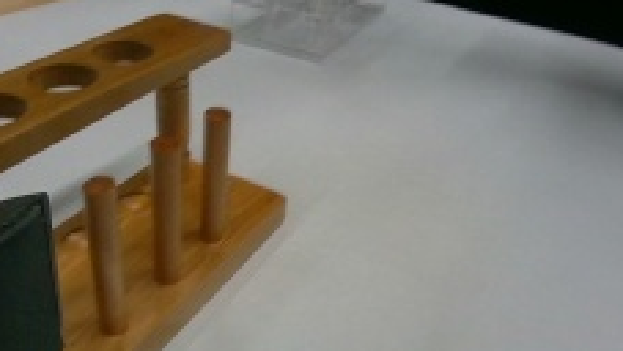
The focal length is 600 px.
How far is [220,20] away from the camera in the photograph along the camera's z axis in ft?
1.674

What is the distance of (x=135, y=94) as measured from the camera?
20.4 centimetres

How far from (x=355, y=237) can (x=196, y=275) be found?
8.5 cm

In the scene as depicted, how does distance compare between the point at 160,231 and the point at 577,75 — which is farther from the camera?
the point at 577,75

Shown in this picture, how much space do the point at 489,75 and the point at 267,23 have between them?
178mm

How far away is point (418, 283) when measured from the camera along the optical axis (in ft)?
0.840

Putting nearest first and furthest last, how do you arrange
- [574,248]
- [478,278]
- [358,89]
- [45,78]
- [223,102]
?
1. [45,78]
2. [478,278]
3. [574,248]
4. [223,102]
5. [358,89]

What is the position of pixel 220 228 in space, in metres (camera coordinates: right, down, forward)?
(-0.037, 0.022, 0.239)

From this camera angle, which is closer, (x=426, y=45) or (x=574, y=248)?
(x=574, y=248)

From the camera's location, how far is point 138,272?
0.726 ft

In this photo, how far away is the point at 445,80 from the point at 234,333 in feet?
0.956

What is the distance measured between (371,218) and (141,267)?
0.387 ft

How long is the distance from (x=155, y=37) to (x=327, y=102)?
0.179 meters

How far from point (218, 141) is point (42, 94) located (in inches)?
2.38

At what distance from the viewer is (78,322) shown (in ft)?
0.648

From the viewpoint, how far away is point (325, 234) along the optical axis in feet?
0.912

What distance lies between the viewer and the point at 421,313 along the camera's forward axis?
241 mm

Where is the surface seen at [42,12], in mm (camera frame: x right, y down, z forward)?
(-219, -133, 483)

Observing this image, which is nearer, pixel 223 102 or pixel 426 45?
pixel 223 102

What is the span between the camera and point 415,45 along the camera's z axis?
506 millimetres

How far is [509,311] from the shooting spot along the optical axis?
24.8cm

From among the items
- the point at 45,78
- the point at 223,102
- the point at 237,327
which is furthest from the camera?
the point at 223,102

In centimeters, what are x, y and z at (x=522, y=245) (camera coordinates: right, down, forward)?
(10.1, 3.4, 28.8)
